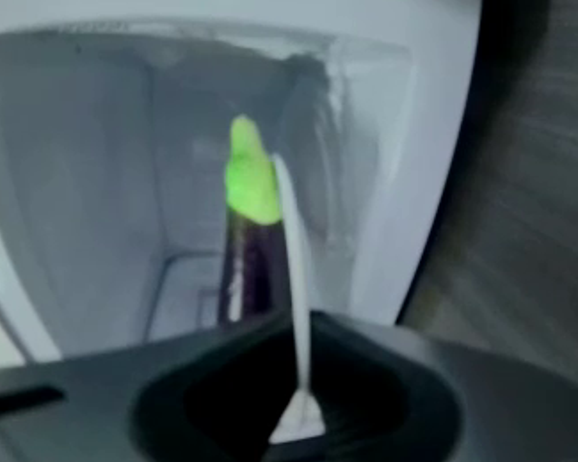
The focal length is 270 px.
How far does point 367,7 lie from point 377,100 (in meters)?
0.046

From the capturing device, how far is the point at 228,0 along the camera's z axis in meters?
0.063

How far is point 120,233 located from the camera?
0.882 feet

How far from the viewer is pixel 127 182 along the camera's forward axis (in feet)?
0.903

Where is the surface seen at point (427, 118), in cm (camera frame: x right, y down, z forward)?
(5.9, -4.6, 9.7)

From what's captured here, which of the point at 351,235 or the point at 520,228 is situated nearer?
the point at 520,228

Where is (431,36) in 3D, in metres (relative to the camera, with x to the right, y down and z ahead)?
(0.055, -0.073, 0.078)

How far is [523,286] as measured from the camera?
9.3 cm

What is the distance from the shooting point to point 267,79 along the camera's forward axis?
0.291m

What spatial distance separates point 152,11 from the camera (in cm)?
6.0

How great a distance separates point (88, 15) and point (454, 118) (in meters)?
0.146

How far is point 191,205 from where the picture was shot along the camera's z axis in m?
0.362

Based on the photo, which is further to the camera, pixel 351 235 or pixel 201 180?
pixel 201 180

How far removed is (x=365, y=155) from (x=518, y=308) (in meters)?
0.101

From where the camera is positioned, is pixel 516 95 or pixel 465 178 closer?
pixel 516 95

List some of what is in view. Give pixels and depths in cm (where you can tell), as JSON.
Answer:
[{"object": "white plate", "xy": [299, 267]}, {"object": "open microwave", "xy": [440, 2], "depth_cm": 7.1}, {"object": "eggplant", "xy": [246, 187]}]

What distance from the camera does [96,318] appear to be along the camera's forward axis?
0.218 meters

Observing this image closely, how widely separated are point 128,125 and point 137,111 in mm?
21
